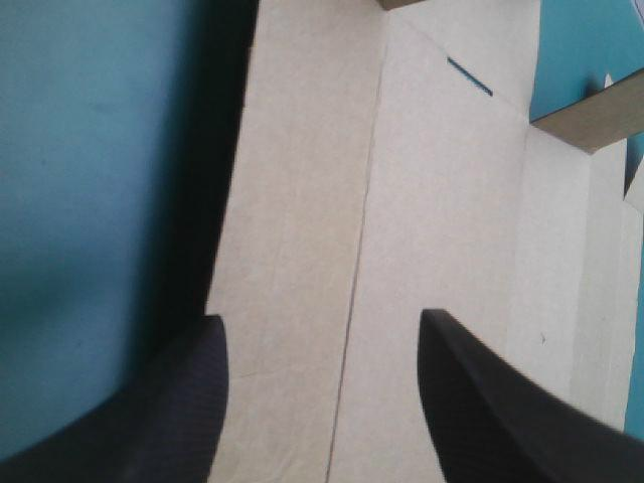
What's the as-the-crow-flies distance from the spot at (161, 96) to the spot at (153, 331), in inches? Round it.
3 inches

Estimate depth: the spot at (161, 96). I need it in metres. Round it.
0.16 metres

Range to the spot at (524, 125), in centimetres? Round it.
34 centimetres

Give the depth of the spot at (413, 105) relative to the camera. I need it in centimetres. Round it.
25 centimetres

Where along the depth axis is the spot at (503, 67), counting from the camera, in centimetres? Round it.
32 centimetres

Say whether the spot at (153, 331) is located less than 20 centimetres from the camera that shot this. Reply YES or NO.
YES

